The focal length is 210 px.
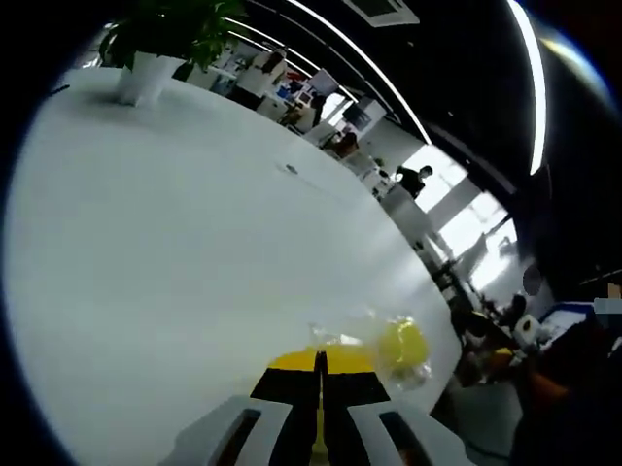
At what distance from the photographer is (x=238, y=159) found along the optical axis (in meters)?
0.342

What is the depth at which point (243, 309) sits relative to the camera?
16.9 centimetres

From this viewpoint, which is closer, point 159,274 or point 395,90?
point 159,274

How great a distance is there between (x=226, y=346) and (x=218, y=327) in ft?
0.054

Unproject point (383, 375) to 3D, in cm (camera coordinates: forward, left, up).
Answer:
(22.6, -8.1, -16.3)

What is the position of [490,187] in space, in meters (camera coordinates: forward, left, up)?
(3.308, -3.813, 1.425)

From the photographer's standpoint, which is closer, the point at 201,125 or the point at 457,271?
the point at 201,125

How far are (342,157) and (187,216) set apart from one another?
3.034 metres

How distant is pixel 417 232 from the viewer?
155.6 centimetres

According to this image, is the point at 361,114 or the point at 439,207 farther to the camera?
the point at 439,207

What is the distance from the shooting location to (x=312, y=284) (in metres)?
0.258

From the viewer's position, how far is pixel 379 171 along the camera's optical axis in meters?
4.018

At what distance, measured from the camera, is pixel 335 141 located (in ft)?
10.515

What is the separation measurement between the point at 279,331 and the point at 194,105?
23.75 inches

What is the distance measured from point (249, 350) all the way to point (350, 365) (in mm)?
101

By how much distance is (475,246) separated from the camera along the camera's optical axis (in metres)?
0.791

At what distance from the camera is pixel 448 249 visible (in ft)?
12.772

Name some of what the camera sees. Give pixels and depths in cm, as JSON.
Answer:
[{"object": "white tabletop", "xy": [175, 243], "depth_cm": 15.7}]
